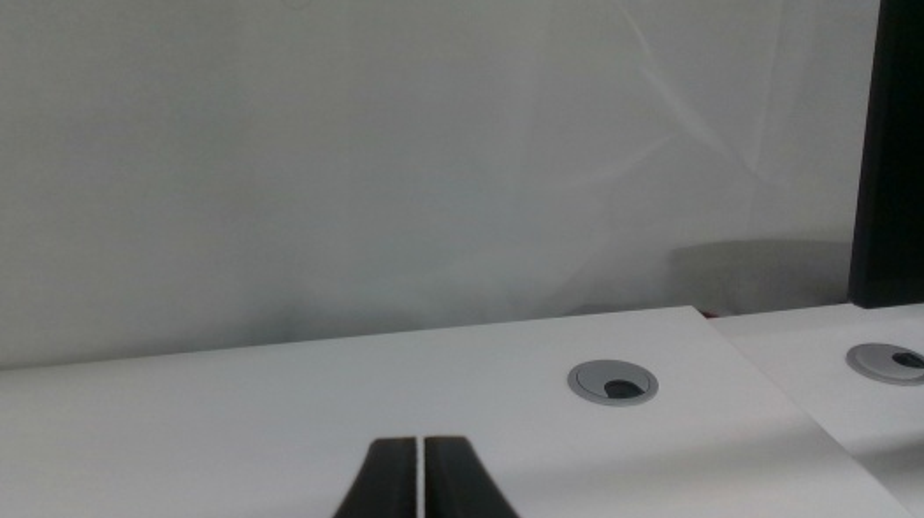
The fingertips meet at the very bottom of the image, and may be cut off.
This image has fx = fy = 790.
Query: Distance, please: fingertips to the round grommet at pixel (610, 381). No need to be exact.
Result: 43 cm
